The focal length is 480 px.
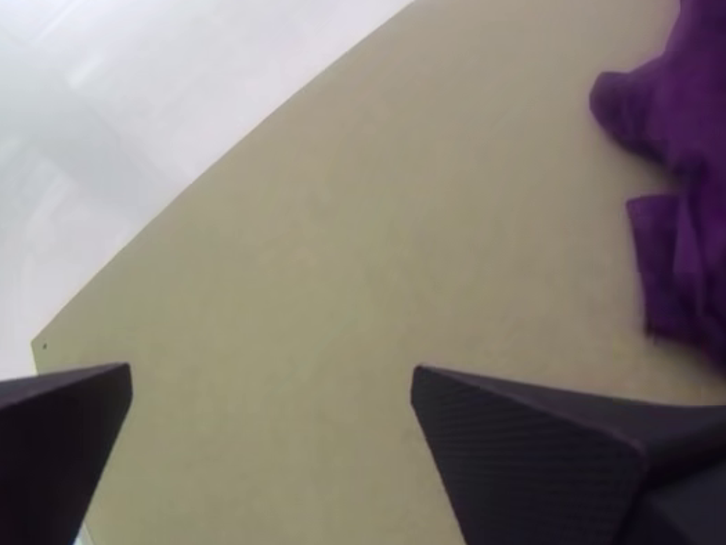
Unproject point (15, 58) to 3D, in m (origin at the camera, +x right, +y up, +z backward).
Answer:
(-0.359, 0.232, -0.371)

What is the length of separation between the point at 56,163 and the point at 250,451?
1.391ft

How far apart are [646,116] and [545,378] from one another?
223 mm

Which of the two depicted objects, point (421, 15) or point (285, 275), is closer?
point (285, 275)

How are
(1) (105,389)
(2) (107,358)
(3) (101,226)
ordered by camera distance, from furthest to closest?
(3) (101,226) > (2) (107,358) > (1) (105,389)

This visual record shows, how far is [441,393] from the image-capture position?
100 millimetres

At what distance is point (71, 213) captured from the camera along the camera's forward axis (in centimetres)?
53.6

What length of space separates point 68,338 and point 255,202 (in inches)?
10.12

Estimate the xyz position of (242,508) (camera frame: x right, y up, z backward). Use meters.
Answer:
(-0.080, -0.173, -0.309)

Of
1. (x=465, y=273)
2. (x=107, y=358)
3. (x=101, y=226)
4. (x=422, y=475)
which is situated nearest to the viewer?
(x=422, y=475)

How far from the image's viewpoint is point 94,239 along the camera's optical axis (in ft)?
1.912

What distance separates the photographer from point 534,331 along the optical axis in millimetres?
305

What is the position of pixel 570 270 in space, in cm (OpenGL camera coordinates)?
(14.7, 0.0, -31.4)

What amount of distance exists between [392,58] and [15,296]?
589mm

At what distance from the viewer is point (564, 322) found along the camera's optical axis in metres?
0.301

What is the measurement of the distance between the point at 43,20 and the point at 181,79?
7.67 inches

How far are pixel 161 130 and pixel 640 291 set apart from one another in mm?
557

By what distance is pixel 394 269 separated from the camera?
36.0 centimetres

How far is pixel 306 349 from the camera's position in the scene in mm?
353

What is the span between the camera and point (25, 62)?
1.254 ft

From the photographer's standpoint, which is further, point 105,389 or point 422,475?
point 422,475

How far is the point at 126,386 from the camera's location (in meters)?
0.100

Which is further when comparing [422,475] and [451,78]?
[451,78]
